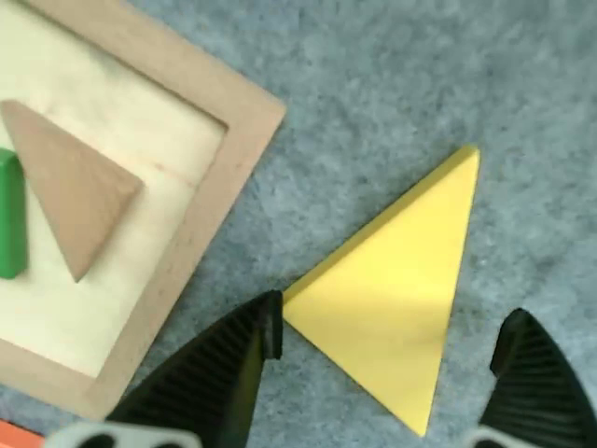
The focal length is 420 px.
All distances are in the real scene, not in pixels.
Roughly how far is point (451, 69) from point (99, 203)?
9.3 cm

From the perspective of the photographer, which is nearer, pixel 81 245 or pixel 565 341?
pixel 81 245

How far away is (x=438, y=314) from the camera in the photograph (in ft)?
0.37

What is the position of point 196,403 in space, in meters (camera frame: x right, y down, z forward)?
(-0.022, 0.035, 0.083)

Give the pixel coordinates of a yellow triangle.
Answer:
[396,309]

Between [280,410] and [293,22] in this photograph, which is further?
[280,410]

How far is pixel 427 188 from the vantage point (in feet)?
0.33

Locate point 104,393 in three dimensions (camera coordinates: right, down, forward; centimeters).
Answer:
(-6.6, 5.4, 13.6)

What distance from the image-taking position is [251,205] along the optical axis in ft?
0.38

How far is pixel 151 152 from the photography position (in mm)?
108

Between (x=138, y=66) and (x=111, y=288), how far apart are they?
0.07 metres

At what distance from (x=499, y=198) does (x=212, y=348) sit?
0.272 feet

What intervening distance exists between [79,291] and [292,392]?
7.5 centimetres

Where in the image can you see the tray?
(238,140)

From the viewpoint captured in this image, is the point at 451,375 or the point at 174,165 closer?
the point at 174,165

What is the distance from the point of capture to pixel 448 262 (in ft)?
0.34

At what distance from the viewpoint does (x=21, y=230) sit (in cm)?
11.6

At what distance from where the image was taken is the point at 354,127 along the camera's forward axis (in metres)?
0.11

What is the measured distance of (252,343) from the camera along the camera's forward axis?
10.2 centimetres
